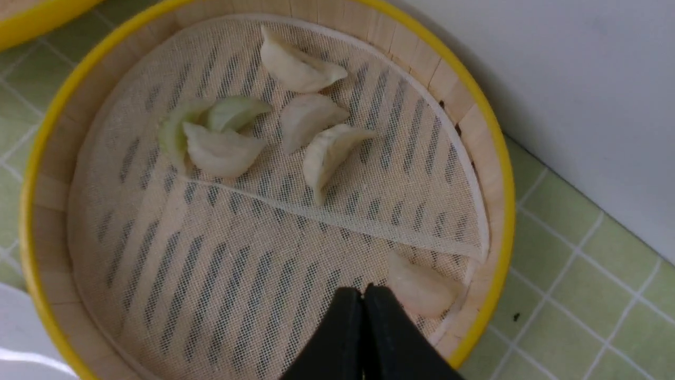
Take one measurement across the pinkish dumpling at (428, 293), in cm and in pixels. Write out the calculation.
Real size ≈ 4.0 cm
Opposite edges: (387, 274), (451, 305)
Apparent size = sqrt((451 - 387)^2 + (305 - 274)^2) = 71 px
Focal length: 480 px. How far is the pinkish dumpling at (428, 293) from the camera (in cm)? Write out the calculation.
Depth = focal length * real size / apparent size = 480 * 4.0 / 71 = 27.0 cm
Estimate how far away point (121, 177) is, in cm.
27.4
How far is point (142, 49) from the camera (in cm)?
27.3
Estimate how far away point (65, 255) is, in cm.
24.6
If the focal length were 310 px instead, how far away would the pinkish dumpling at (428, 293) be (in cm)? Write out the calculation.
Depth = focal length * real size / apparent size = 310 * 4.0 / 71 = 17.5 cm
